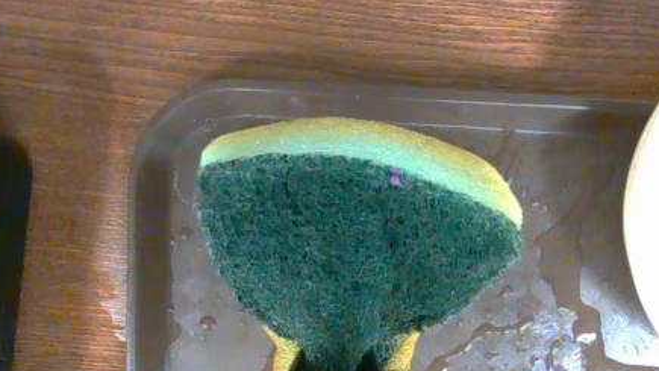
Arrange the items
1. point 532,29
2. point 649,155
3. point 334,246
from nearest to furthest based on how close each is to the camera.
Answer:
point 334,246
point 649,155
point 532,29

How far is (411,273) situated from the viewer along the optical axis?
83mm

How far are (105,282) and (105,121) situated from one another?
7.9 cm

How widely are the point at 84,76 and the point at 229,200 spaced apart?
0.195 metres

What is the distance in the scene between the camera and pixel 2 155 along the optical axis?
22.0 centimetres

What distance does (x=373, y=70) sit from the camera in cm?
23.3

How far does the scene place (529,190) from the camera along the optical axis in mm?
231

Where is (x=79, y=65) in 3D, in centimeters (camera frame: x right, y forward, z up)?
(-12.0, 24.0, 5.7)

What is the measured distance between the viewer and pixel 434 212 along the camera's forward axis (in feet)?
0.264

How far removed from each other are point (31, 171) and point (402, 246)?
22.7cm

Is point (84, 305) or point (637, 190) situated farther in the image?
point (84, 305)

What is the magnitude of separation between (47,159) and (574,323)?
270 millimetres

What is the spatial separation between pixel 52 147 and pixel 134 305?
87 millimetres

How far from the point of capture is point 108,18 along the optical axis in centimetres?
23.8

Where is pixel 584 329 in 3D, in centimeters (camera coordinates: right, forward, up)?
(12.4, 23.4, -7.0)

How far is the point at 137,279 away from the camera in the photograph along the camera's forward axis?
24.0 cm

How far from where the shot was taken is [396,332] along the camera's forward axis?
0.284ft

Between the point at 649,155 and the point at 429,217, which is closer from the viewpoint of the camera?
the point at 429,217

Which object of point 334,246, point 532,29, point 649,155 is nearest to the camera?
point 334,246

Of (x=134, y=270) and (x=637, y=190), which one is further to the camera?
(x=134, y=270)

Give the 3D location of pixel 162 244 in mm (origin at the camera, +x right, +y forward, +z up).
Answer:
(-81, 241, -29)

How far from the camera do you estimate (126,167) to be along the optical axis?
241 millimetres

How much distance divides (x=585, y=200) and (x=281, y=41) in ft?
0.535
